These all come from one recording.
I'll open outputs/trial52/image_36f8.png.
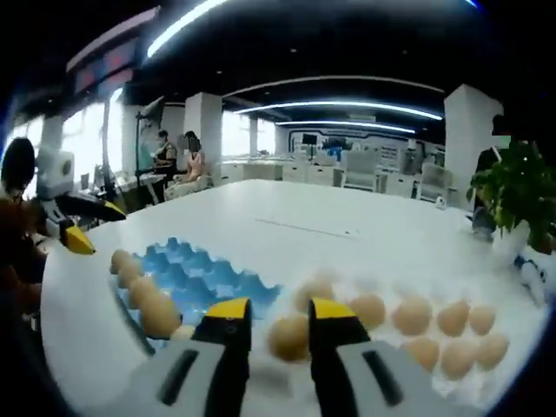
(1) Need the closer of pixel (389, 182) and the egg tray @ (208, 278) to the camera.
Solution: The egg tray @ (208, 278).
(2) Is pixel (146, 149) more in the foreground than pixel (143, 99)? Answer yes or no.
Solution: Yes.
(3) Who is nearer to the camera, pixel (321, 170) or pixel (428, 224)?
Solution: Pixel (428, 224).
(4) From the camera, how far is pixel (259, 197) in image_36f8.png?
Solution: 0.71 m.
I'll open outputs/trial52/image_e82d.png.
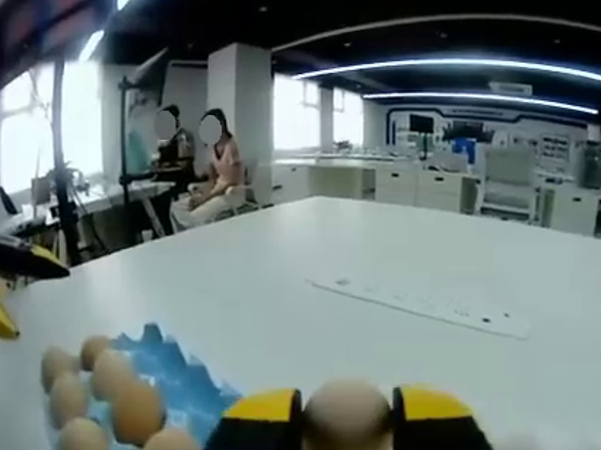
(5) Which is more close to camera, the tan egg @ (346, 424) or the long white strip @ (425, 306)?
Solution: The tan egg.
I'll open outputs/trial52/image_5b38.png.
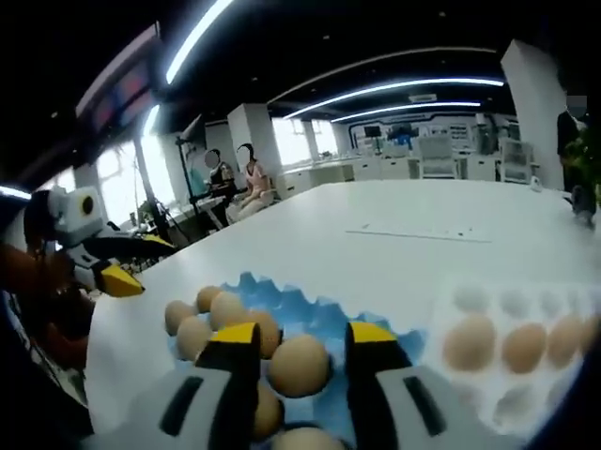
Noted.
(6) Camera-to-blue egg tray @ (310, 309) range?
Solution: 0.18 m.
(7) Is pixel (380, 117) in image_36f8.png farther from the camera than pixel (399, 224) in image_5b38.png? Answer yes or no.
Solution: Yes.
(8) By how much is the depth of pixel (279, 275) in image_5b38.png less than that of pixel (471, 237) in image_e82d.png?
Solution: 0.28 m.
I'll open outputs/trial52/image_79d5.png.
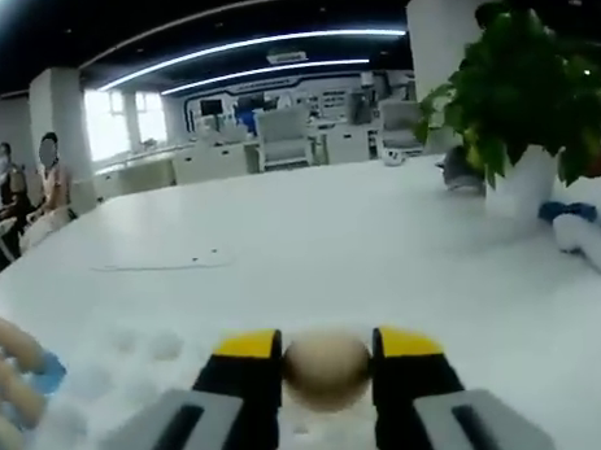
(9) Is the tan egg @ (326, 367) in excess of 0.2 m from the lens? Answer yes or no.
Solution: No.
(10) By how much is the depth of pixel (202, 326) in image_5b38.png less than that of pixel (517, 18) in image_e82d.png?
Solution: 2.06 m.
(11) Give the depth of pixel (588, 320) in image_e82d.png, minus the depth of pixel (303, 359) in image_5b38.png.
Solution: 0.14 m.
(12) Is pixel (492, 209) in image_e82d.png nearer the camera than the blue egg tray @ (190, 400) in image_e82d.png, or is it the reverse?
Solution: The blue egg tray @ (190, 400) in image_e82d.png.
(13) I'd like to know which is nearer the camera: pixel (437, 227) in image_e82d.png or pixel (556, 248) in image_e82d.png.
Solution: Pixel (556, 248) in image_e82d.png.
